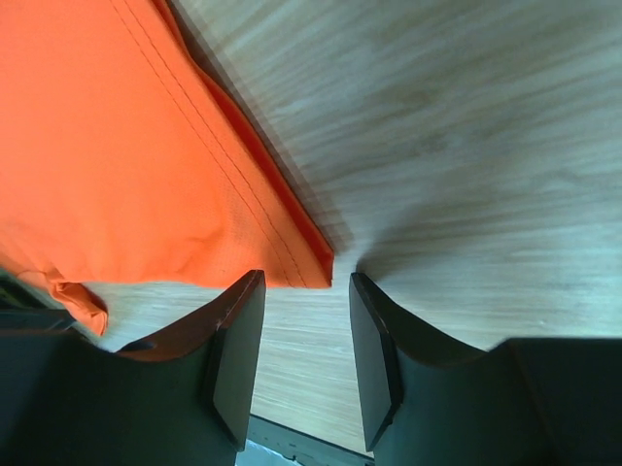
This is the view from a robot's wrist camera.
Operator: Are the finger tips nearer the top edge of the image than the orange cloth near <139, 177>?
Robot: No.
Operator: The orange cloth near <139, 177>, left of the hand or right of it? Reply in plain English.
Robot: Relative to my fingers, the orange cloth near <139, 177> is on my left.
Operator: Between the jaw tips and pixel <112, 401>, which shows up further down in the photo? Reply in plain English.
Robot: Pixel <112, 401> is further down in the photo.
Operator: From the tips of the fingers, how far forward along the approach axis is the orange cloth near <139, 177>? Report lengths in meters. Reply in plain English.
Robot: The gripper's remaining advance to be level with the orange cloth near <139, 177> is 0.046 meters.
